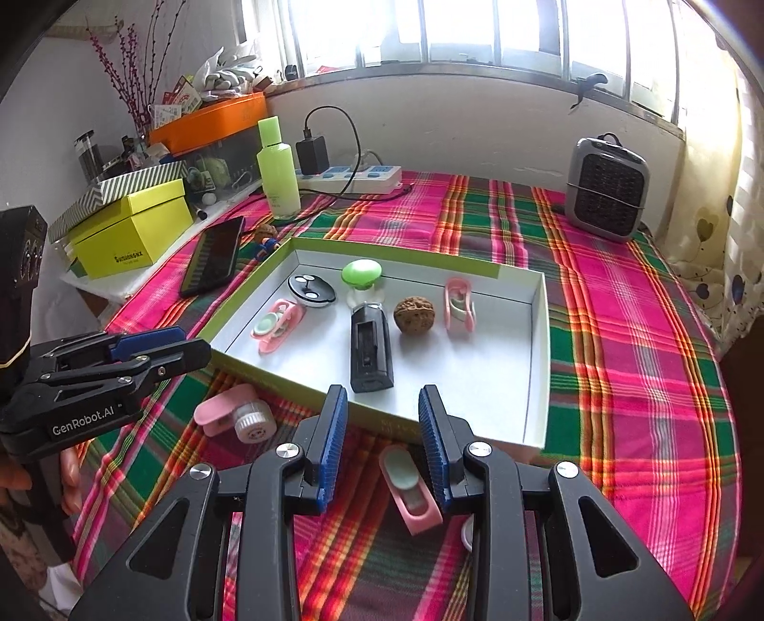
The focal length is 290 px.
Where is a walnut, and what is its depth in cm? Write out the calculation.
Location: (415, 313)
Endpoints: (393, 315), (435, 315)
Apparent size = 435 - 393 = 42 px
Actual size ≈ 3.0 cm
Depth = focal length · actual size / apparent size = 290 · 3.0 / 42 = 20.7 cm
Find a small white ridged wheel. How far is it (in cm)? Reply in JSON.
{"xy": [253, 419], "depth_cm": 15.7}
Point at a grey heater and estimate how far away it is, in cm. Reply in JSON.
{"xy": [609, 179], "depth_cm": 25.6}
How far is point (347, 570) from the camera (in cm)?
11.5
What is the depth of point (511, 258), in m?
0.282
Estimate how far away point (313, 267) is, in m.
0.297
